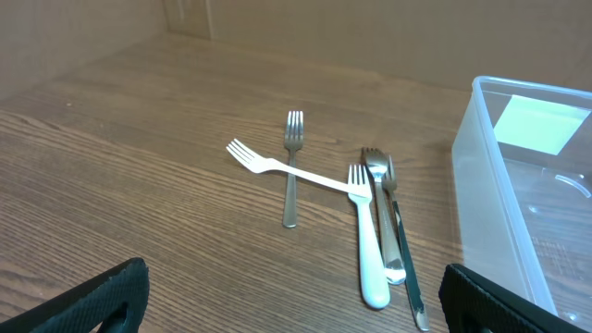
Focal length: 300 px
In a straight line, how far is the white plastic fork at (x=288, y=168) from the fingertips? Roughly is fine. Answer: About 0.25 metres.
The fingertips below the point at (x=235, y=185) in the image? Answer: Yes.
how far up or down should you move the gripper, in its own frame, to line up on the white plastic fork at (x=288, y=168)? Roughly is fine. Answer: Down: 0.08 metres.
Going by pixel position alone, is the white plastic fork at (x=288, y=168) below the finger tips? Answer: No.
